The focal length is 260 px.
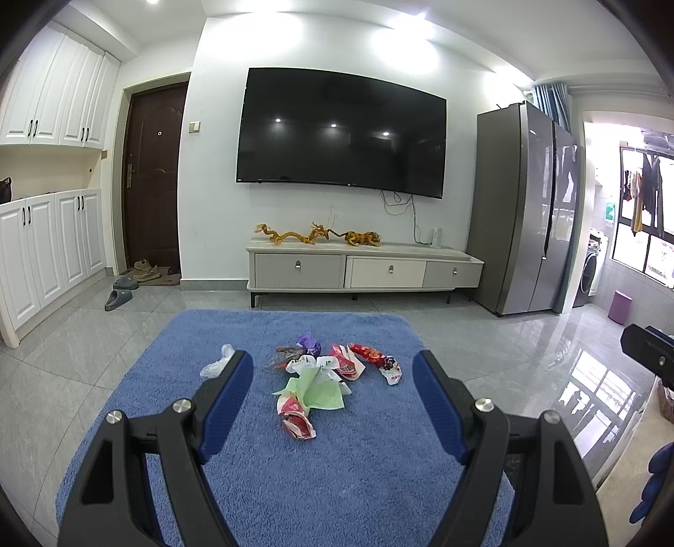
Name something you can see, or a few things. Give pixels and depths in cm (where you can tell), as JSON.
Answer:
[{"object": "red-and-white wrapper", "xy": [297, 418], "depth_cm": 30.6}, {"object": "purple wrapper", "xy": [308, 342], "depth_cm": 47.0}, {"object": "TV cabinet", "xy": [362, 269], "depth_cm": 175.5}, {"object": "blue fleecy cloth", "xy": [337, 483], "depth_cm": 23.6}, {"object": "clear plastic scrap", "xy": [215, 365]}, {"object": "tall fridge", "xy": [522, 210], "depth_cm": 146.7}]

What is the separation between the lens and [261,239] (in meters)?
1.762

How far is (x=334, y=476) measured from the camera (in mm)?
246

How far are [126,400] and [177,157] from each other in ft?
8.245

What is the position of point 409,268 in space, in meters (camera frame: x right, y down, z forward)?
(0.552, -0.112, 1.814)

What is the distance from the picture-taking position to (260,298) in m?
1.835

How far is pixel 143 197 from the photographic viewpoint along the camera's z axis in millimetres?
2028

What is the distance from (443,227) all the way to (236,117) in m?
1.891

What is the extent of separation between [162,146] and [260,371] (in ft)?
8.687

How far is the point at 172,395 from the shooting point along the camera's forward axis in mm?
331

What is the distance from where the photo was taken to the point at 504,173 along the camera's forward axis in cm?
158.7

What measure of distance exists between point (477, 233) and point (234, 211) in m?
2.008

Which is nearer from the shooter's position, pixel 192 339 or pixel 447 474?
pixel 447 474

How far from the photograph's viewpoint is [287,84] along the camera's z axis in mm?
1396

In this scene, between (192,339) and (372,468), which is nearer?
(372,468)

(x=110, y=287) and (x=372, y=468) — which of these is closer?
(x=372, y=468)

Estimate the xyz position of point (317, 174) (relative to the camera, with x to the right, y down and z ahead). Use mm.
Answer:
(-110, -760, 1686)

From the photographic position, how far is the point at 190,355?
1.431 ft
